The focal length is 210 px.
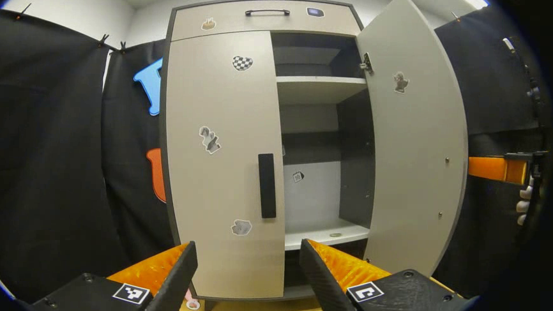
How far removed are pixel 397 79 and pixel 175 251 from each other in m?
0.45

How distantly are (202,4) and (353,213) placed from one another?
854 millimetres

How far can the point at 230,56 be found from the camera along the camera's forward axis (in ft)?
1.31

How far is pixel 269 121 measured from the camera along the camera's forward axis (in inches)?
16.26

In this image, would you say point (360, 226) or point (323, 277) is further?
point (360, 226)

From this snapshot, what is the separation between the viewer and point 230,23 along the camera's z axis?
0.40 m

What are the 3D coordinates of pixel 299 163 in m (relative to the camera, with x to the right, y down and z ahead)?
(0.083, 0.031, 0.719)

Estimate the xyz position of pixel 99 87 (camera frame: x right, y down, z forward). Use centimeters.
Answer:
(-83.6, -38.2, 65.9)

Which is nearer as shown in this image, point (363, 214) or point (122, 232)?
point (363, 214)

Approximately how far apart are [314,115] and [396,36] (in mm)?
460

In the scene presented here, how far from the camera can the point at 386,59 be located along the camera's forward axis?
0.34 m

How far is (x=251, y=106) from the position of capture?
40.8cm

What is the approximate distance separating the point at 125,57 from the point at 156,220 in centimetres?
100.0

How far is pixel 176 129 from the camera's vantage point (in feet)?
1.29

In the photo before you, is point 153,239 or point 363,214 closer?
point 363,214

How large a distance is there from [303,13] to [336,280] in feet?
1.96

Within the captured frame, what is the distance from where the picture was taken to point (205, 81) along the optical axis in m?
0.40

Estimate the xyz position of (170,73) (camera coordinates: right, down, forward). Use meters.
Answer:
(-0.237, -0.216, 0.386)

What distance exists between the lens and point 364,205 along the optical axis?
1.782 feet

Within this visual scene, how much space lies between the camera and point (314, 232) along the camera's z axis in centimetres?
58.4

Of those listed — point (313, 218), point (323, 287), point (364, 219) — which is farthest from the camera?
point (313, 218)

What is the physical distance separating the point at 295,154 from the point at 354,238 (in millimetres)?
375

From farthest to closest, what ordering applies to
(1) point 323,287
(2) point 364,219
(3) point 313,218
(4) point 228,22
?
(3) point 313,218 > (2) point 364,219 > (4) point 228,22 > (1) point 323,287
